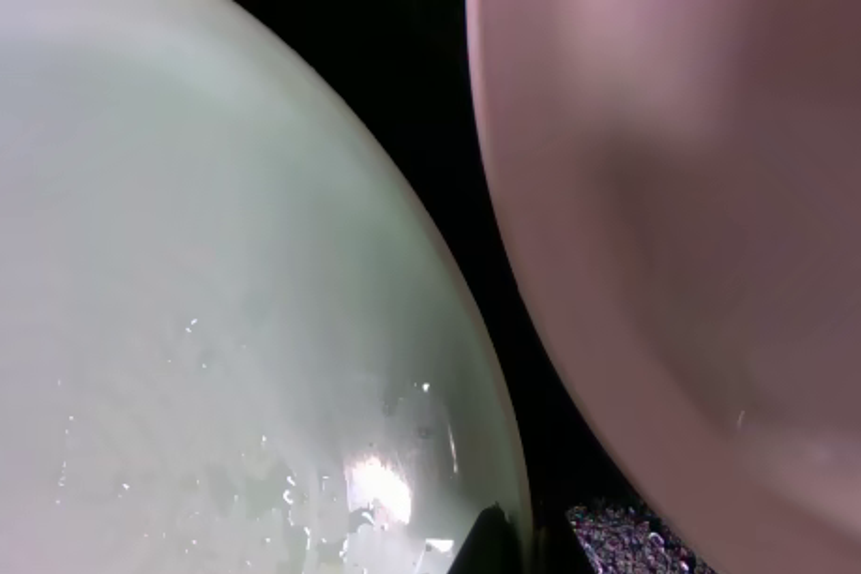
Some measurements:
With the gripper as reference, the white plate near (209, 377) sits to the left.
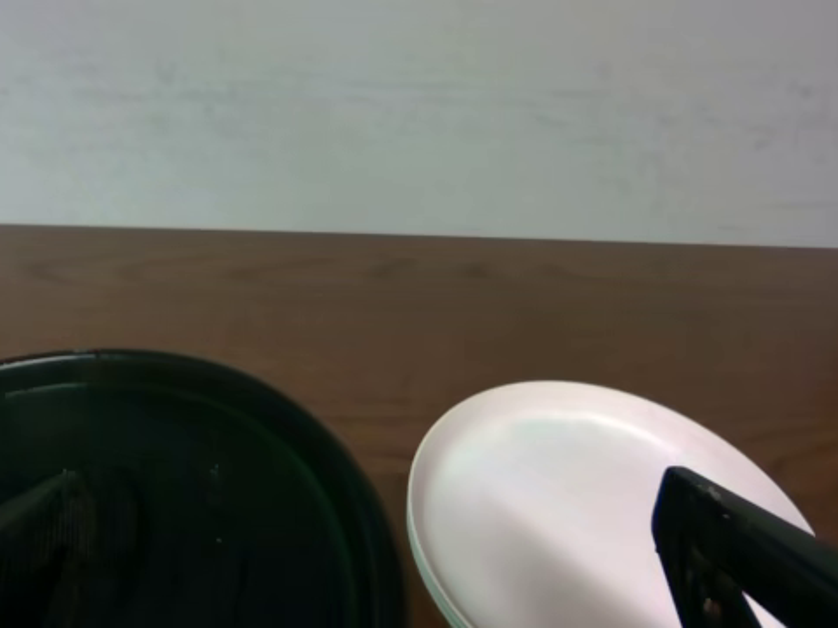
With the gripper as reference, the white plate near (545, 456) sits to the right.
